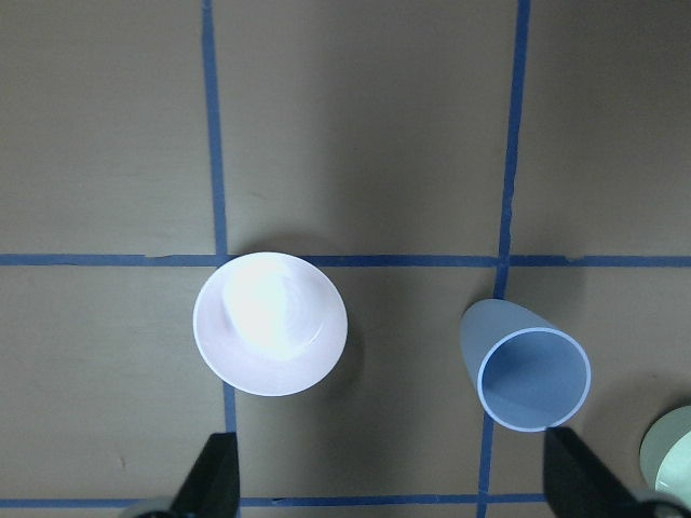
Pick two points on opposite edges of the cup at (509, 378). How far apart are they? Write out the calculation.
Actual size ≈ 8.2 cm
Edge pixels: (488, 413), (547, 321)
Apparent size = sqrt((547 - 488)^2 + (413 - 321)^2) = 109 px
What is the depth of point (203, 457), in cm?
13.0
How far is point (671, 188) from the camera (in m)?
0.478
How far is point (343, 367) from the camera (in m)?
0.488
